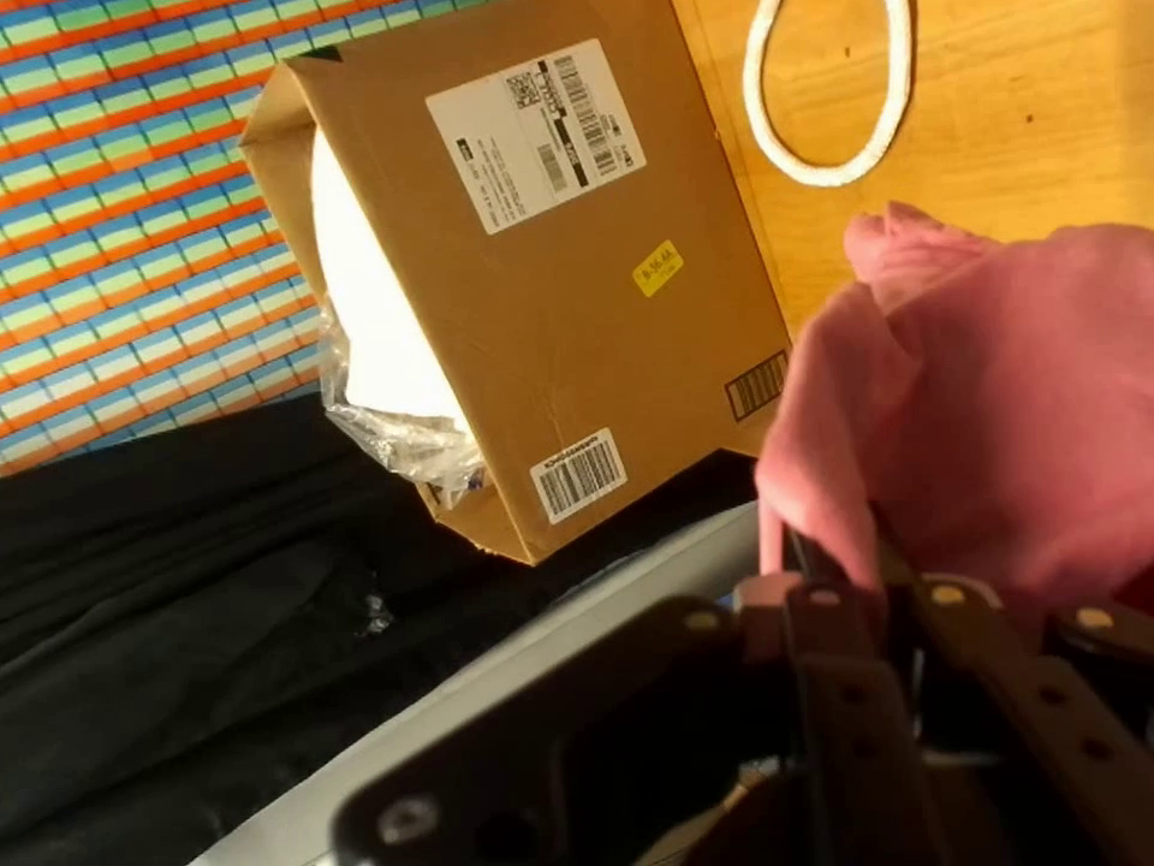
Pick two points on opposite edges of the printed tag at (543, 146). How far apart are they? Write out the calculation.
Physical size ≈ 10.1 cm
Edges: (510, 68), (567, 200)
Size in the image = √((567 - 510)² + (200 - 68)²) = 144 px
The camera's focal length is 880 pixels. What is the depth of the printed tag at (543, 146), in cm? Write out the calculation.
Distance from the camera = focal length × physical size / size in the image = 880 × 10.1 / 144 = 61.7 cm
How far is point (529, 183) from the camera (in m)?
0.65
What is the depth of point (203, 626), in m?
0.88
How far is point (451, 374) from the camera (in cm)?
63.2
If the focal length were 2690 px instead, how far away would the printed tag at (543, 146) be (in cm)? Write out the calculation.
Distance from the camera = focal length × physical size / size in the image = 2690 × 10.1 / 144 = 188.7 cm
